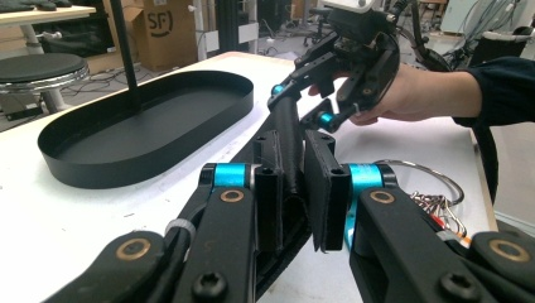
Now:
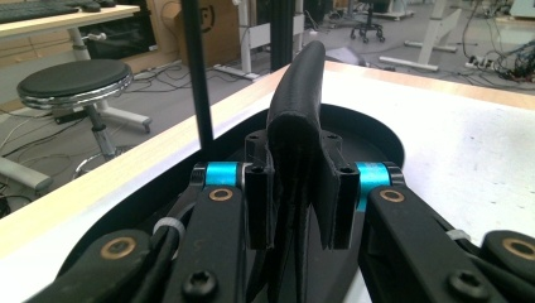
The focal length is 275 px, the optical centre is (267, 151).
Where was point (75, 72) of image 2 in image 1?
[30, 63]
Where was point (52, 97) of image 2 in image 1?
[8, 83]
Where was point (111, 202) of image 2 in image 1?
hidden
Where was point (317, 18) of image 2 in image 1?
[274, 27]
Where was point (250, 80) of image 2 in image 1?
hidden
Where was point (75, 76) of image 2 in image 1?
[31, 66]
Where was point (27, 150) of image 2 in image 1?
out of view
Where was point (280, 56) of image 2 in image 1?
hidden
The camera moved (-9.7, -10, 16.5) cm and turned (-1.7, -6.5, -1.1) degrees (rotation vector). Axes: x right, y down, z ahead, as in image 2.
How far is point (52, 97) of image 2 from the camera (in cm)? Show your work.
Same point in image 1: (8, 83)
Lens distortion: small
Corrected for the turn = (8, 83) rotated by (1.7, 6.5, 1.1) degrees = (61, 77)
Shift in y = 77 - 97 = -20 px
Pixels from centre = 77 - 151 = -74 px
Depth = (focal length × move down - pixels from centre × move ahead) / shift = (275 × (-10) - (-74) × 16.5) / (-20) = (-2750 - (-1221)) / (-20) = -1529 / (-20) = 76.5 cm
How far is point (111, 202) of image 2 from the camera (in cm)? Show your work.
Same point in image 1: hidden, so can't triangulate
Depth by eye ≈ 25.0 cm
